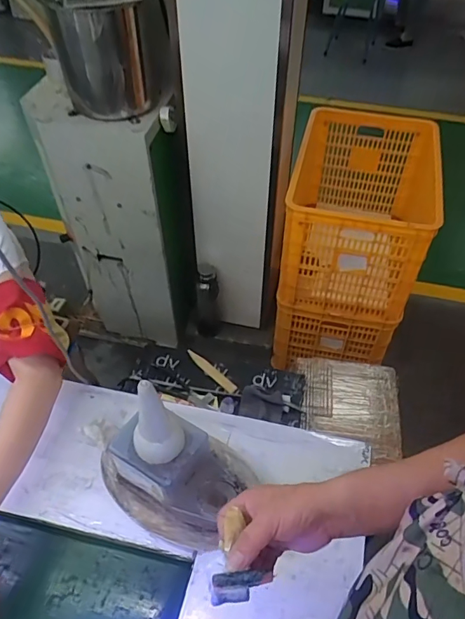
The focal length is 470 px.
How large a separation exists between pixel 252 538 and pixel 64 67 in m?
1.318

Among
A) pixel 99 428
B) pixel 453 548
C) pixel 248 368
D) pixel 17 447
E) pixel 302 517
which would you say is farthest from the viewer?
pixel 248 368

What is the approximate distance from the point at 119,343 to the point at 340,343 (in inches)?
38.02

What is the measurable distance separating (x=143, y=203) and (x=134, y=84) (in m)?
0.314

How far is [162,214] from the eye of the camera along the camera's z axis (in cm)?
155.8

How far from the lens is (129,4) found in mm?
1227

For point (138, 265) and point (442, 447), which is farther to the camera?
point (138, 265)

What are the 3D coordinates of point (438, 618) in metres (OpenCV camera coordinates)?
(0.120, 0.180, 0.248)

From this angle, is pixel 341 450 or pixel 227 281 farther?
pixel 227 281

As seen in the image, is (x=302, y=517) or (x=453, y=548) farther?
(x=302, y=517)

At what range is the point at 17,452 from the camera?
26.65 inches

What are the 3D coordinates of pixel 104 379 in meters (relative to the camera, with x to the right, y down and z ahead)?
(-0.565, 0.318, 2.056)

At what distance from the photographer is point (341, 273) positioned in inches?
59.57

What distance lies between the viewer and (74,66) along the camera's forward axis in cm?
133.0

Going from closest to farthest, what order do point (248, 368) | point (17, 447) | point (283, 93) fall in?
point (17, 447) < point (283, 93) < point (248, 368)

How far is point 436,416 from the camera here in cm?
200.9

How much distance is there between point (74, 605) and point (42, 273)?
1.965 m

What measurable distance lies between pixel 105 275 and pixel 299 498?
58.00 inches

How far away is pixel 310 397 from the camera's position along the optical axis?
1083mm

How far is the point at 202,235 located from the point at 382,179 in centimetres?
76.0

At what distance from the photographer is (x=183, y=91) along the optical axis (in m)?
1.462

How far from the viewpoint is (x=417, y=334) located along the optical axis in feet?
7.223

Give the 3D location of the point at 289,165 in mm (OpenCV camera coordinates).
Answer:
(227, -550, 1900)
